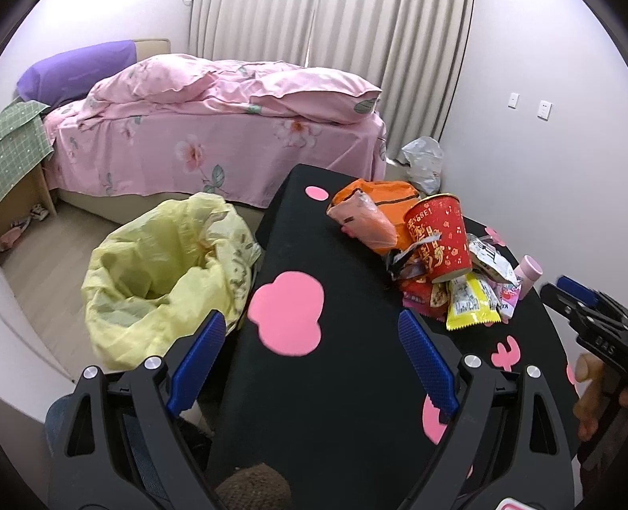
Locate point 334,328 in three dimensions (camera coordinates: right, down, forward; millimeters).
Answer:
(18, 65, 208)

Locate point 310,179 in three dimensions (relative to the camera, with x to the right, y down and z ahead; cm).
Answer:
(-0.6, -13.7, 42.6)

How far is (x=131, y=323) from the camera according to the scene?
0.19 m

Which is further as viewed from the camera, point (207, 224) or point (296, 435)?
point (207, 224)

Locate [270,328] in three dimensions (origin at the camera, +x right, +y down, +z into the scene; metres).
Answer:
(-0.036, 0.061, 0.193)

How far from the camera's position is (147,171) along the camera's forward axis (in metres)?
0.66

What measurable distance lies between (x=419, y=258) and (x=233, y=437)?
0.25m

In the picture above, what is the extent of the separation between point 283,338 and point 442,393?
14.3cm

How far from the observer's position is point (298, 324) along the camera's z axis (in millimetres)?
202

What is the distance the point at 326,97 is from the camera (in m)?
0.44

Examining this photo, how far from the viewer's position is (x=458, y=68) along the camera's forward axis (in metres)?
1.42

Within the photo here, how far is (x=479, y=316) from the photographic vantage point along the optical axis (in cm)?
20.3

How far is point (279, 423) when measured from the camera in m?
0.14

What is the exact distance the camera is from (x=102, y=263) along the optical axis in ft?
0.71

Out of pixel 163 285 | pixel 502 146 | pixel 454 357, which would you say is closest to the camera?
pixel 454 357

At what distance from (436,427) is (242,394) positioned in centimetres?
16.0

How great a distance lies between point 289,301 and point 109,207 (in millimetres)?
1142

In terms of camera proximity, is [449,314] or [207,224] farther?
[207,224]

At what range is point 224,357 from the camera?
0.591 feet

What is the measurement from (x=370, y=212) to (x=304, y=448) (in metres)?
0.23

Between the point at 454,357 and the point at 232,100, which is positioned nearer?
the point at 454,357

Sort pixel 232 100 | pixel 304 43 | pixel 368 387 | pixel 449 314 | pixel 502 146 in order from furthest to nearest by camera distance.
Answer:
pixel 304 43 → pixel 502 146 → pixel 232 100 → pixel 449 314 → pixel 368 387

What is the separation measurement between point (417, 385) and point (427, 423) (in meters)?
0.04
